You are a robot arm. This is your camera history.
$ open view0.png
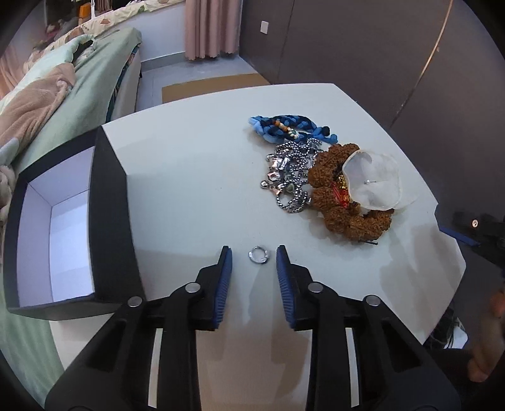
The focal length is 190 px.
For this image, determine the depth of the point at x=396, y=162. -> about 19.6 centimeters
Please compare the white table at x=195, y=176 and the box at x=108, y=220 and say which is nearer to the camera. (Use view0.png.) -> the box
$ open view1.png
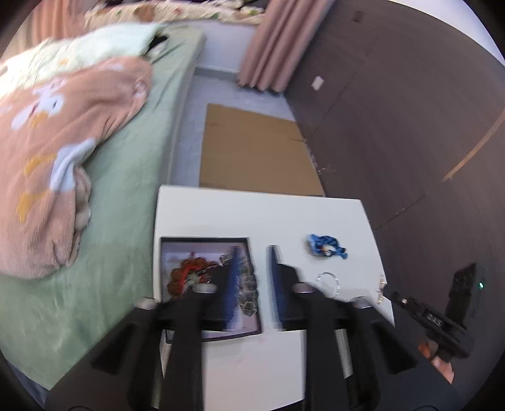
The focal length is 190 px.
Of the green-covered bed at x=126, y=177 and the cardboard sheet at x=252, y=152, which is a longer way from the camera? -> the cardboard sheet
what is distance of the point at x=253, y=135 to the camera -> about 115.7 centimeters
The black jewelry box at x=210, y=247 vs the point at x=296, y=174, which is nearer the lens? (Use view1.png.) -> the black jewelry box at x=210, y=247
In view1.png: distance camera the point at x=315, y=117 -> about 117.6 centimeters
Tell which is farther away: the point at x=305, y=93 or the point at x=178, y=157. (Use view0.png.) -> the point at x=305, y=93
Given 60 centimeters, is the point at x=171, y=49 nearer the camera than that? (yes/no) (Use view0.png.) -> no
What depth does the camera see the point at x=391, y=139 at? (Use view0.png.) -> about 21.8 centimeters
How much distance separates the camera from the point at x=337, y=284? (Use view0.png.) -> about 12.4 centimeters
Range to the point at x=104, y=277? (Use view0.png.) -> about 6.5 centimeters
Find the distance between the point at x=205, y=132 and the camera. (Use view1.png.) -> about 104.1 centimeters
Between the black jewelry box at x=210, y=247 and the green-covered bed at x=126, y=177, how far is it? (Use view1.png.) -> about 19.6 centimeters
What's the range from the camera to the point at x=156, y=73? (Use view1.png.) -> about 47.0 centimeters
